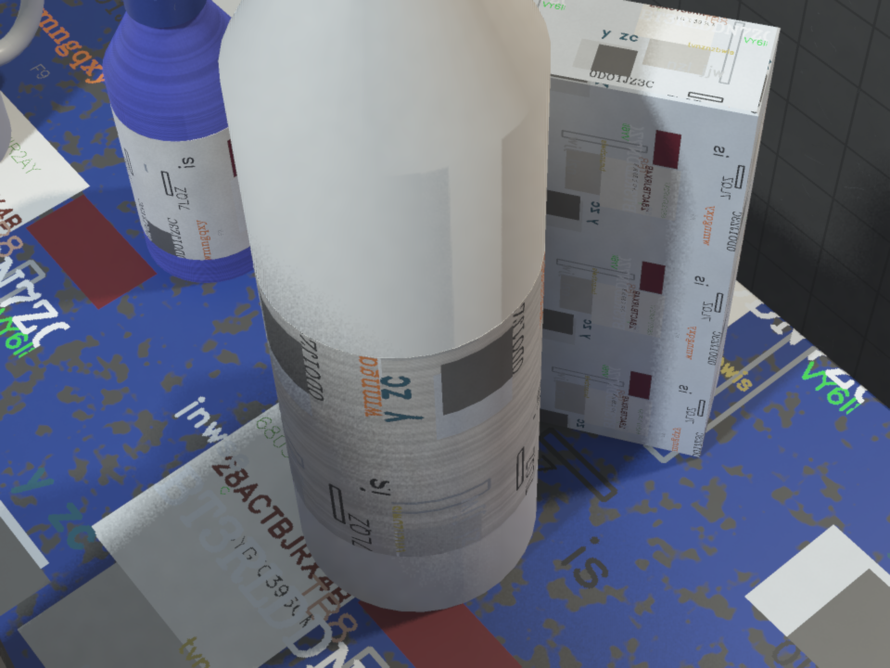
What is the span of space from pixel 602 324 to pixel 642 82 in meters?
0.116

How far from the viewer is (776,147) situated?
1052mm

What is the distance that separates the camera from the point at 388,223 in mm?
445

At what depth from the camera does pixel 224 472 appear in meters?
0.654

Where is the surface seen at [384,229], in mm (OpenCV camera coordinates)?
(-16, -27, 447)

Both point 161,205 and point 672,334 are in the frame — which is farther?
point 161,205

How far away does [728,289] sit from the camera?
0.569 m

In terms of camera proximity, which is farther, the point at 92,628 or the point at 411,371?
the point at 92,628

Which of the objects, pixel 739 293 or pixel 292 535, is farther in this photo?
pixel 739 293

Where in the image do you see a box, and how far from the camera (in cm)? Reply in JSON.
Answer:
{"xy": [645, 211], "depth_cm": 55.0}

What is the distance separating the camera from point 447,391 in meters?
0.510

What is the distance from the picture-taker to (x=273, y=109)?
43.3cm

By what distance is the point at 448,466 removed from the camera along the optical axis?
543mm

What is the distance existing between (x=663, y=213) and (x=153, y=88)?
0.198m

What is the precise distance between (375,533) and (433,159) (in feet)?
0.600

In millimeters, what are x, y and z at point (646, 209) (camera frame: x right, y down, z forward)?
(64, -40, 549)

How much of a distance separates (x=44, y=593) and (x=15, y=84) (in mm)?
263

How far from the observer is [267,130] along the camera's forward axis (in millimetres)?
436
